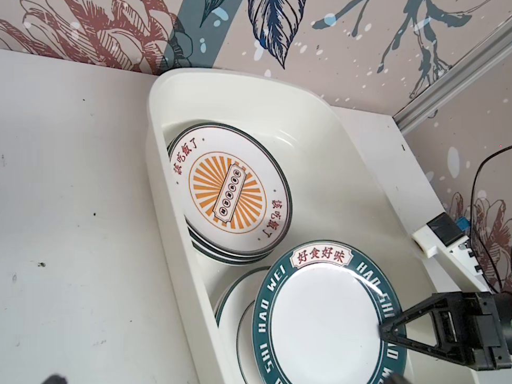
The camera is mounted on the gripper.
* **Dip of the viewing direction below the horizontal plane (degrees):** 43
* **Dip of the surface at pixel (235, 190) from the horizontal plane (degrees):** 2
